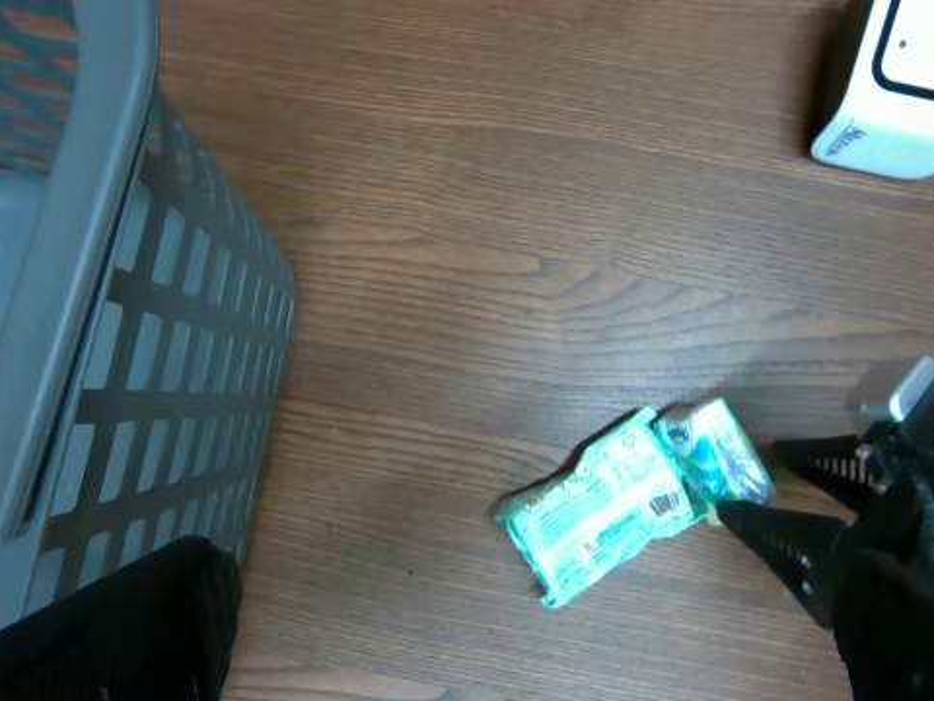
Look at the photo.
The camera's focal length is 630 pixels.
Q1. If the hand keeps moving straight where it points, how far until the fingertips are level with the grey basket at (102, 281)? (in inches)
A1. 2.8 in

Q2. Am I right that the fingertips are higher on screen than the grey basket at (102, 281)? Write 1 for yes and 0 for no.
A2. 0

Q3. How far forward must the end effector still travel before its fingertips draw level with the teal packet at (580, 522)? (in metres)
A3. 0.229 m

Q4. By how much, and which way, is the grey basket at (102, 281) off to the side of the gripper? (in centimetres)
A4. left by 10.2 cm

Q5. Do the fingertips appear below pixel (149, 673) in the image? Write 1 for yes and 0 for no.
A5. 0

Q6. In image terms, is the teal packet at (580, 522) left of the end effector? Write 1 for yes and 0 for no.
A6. 0

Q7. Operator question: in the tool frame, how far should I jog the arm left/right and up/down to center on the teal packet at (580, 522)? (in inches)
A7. right by 1.2 in, then down by 7.4 in

